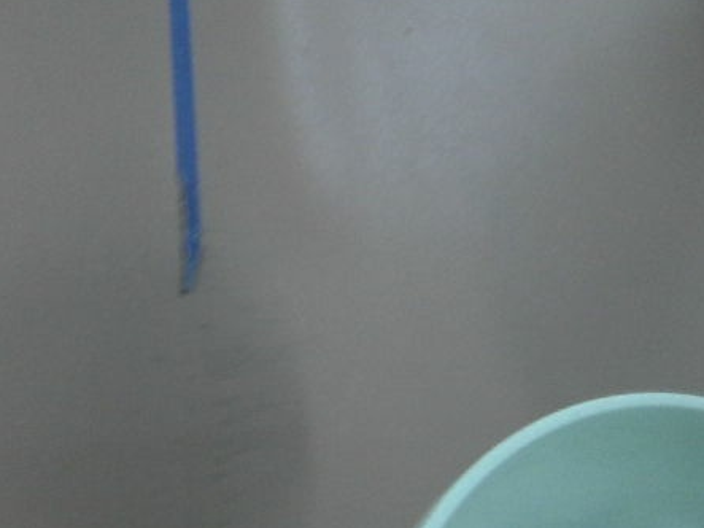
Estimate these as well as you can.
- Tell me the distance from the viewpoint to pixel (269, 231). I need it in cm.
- 34.6 centimetres
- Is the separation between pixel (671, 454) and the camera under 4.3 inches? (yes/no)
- No
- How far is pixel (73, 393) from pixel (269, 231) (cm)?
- 11.4 centimetres
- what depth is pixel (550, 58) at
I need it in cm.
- 42.1 centimetres
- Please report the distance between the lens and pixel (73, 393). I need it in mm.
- 301 millimetres
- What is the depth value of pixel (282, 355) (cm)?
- 32.7 centimetres
